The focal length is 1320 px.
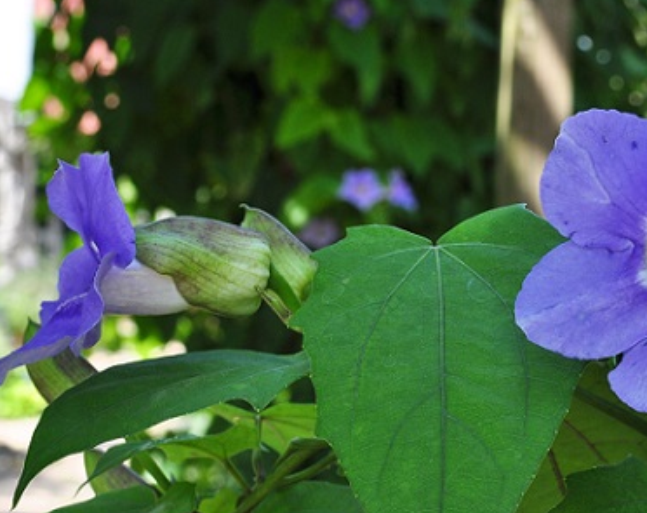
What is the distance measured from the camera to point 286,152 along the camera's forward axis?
8.13 feet

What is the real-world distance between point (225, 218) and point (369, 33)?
48 cm

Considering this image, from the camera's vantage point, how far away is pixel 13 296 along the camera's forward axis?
8.92m

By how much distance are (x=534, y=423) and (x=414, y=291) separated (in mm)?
61

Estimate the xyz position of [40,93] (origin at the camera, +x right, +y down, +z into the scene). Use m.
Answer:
(-0.63, -0.37, 3.00)

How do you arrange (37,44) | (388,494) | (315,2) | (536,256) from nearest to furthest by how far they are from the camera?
(388,494), (536,256), (315,2), (37,44)

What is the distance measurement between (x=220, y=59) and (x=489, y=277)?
2075mm

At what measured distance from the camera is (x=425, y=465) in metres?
0.34

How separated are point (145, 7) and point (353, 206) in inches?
21.8

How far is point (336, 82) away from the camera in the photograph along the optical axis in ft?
8.09

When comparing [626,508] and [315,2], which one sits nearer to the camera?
[626,508]

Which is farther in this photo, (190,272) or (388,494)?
(190,272)

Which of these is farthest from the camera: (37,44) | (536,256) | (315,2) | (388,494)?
(37,44)

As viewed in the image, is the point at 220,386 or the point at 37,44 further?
the point at 37,44

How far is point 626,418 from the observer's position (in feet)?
1.37

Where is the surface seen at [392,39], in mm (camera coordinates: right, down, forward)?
(130, -410, 2483)

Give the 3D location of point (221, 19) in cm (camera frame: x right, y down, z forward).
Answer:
(-19, -43, 242)

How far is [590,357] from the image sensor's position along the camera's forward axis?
0.37 m

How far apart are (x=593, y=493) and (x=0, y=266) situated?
33.2 ft

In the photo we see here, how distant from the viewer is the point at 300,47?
2.40 m

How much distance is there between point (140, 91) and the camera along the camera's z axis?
2582mm

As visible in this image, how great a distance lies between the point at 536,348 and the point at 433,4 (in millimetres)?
2074

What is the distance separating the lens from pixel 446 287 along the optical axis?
0.39 m
